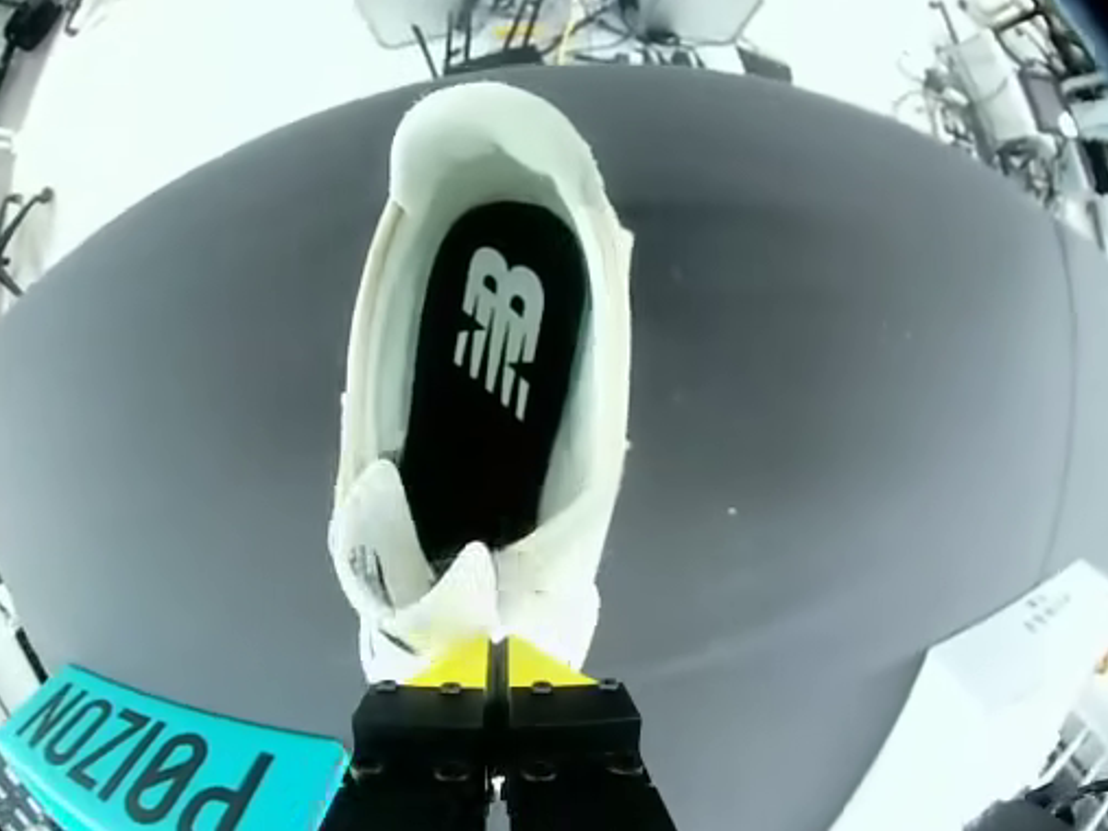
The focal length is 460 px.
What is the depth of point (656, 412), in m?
0.20
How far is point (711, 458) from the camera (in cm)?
20.8
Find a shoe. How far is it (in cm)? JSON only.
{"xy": [488, 372], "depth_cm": 16.6}
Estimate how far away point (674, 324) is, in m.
0.19
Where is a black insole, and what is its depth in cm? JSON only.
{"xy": [508, 285], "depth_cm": 15.6}
